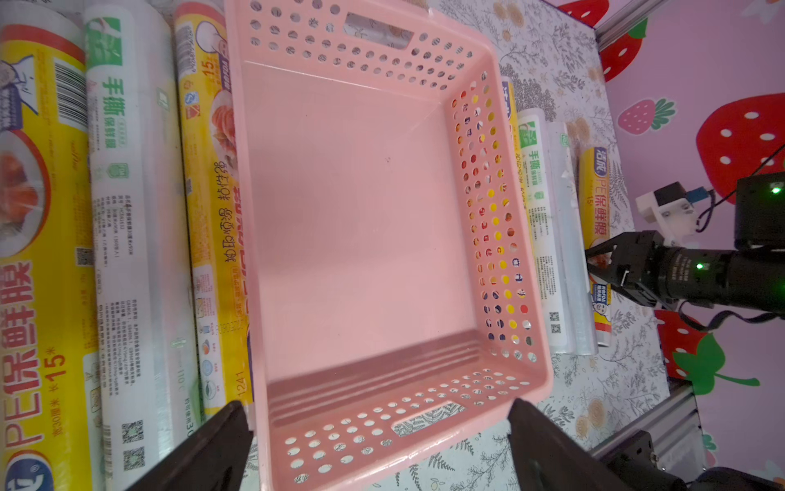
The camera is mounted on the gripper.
Q1. Checking alignment with the pink basket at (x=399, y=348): does the arm go left or right?
A1. right

Q2. Report the horizontal and vertical correction that brings the gripper in line with the white plastic wrap roll at (x=140, y=234). (Unit: centimeters)
A2. left: 15.1 centimeters and up: 2.1 centimeters

Q3. What's the forward offset of the pink basket from the fingertips along the tool axis? (Unit: centimeters)
A3. 14.8 centimeters

